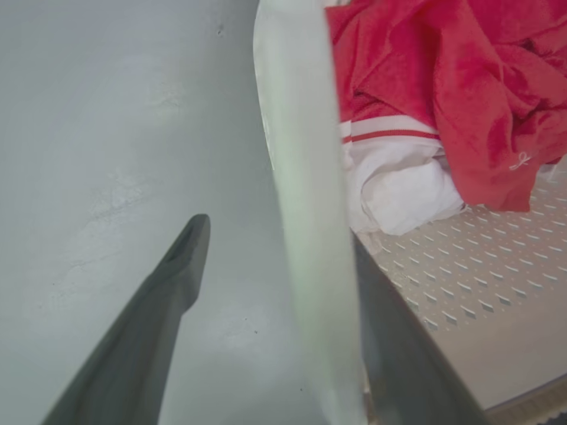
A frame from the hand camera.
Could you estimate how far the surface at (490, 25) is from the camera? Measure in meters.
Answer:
0.158 meters
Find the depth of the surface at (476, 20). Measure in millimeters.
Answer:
148 millimeters
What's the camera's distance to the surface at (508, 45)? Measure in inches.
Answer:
6.6 inches
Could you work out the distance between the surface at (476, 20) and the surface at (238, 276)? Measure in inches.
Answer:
9.7 inches
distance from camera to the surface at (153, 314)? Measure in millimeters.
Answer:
66 millimeters
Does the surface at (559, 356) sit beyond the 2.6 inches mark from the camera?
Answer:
yes
